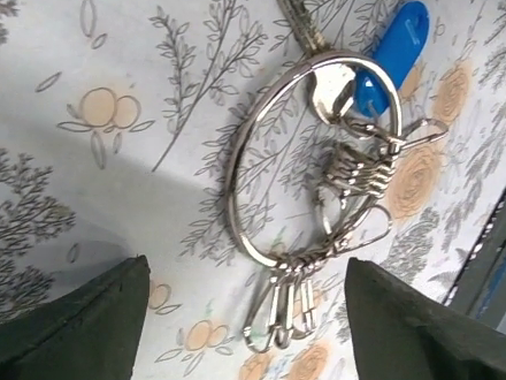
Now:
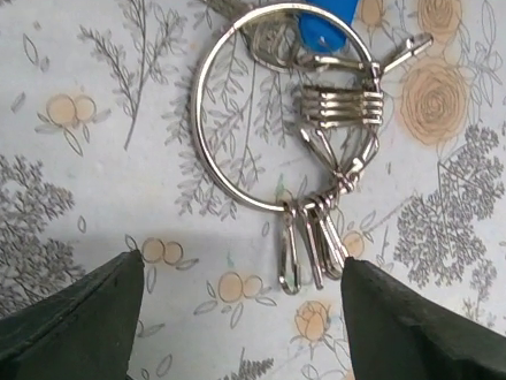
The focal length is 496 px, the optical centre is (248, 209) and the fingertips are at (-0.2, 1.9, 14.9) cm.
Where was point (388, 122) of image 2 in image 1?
[382, 194]
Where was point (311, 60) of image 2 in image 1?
[355, 121]
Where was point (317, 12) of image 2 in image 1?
[379, 75]
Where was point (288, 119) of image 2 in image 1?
[310, 172]
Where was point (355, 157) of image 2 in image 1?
[350, 223]
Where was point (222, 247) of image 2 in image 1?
[207, 294]
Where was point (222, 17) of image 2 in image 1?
[299, 48]
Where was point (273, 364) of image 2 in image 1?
out of view
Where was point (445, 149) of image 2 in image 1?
[405, 224]
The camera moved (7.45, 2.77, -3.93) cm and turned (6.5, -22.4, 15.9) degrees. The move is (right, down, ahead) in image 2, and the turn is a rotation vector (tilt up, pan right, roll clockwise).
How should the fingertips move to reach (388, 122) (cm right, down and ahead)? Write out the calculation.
Same point in image 1: (382, 194)
Lens distortion: small
Corrected for the turn = (382, 194) rotated by (-6.5, 22.4, -15.9) degrees = (622, 178)
Shift in x = 622 - 388 = 234 px
Pixels from centre = 622 - 248 = 374 px
Depth = (focal length · move right - pixels from centre · move ahead) / shift = (496 · 7.45 - 374 · (-3.93)) / 234 = (3695.2 - (-1469.82)) / 234 = 5165.02 / 234 = 22.1 cm
Right of the camera = (x - centre x) · depth / focal length = (388 - 248) · 22.1 / 496 = 6.2 cm
Down from the camera = (y - centre y) · depth / focal length = (122 - 209) · 22.1 / 496 = -3.9 cm
Offset = (right, down, depth) - fingertips = (6.2, -3.9, 22.1) - (-0.2, 1.9, 14.9) = (6.4, -5.8, 7.2) cm
Between the fingers? no
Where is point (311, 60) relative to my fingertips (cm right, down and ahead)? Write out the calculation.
Same point in image 1: (355, 121)
Lens distortion: small
Corrected for the turn = (355, 121) rotated by (-6.5, 22.4, -15.9) degrees = (555, 109)
Shift in x = 555 - 311 = 244 px
Pixels from centre = 555 - 248 = 307 px
Depth = (focal length · move right - pixels from centre · move ahead) / shift = (496 · 7.45 - 307 · (-3.93)) / 244 = (3695.2 - (-1206.51)) / 244 = 4901.71 / 244 = 20.1 cm
Right of the camera = (x - centre x) · depth / focal length = (311 - 248) · 20.1 / 496 = 2.6 cm
Down from the camera = (y - centre y) · depth / focal length = (60 - 209) · 20.1 / 496 = -6.0 cm
Offset = (right, down, depth) - fingertips = (2.6, -6.0, 20.1) - (-0.2, 1.9, 14.9) = (2.8, -7.9, 5.2) cm
Between the fingers? no
